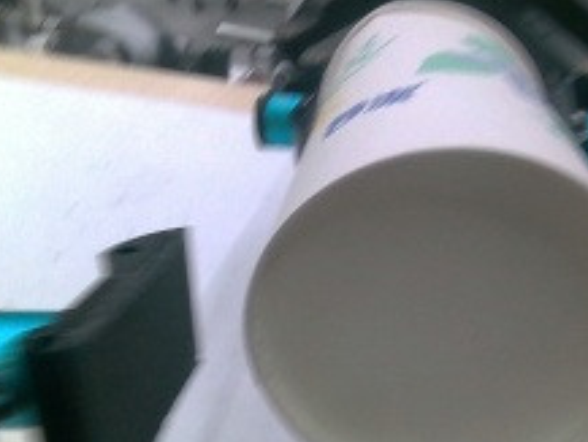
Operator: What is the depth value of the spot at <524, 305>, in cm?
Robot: Roughly 7.1 cm from the viewpoint.
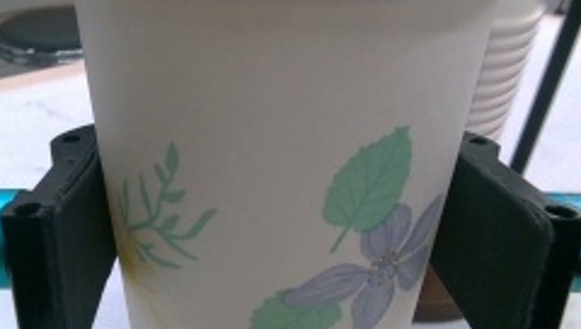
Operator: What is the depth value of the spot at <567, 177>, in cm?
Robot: Roughly 31.9 cm from the viewpoint.
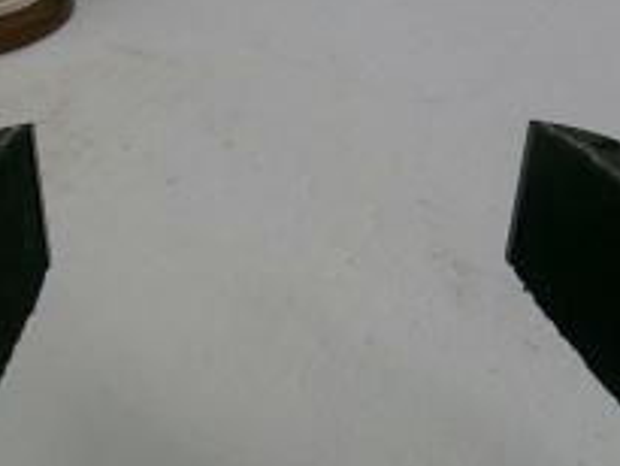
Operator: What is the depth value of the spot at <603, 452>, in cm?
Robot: Roughly 19.2 cm from the viewpoint.
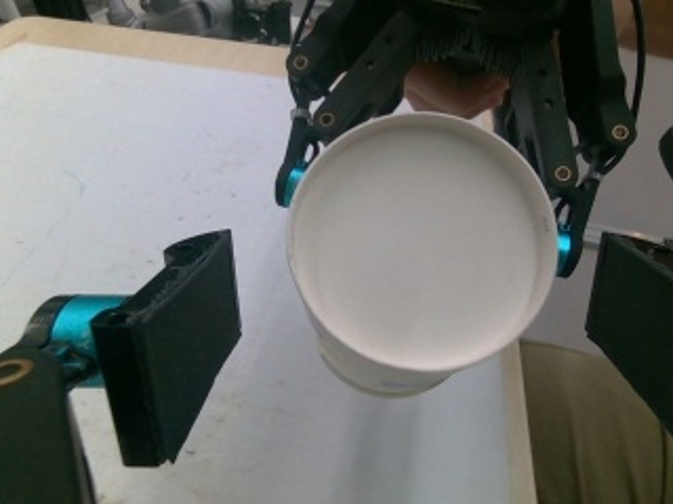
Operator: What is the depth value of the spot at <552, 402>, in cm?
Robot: Roughly 32.9 cm from the viewpoint.
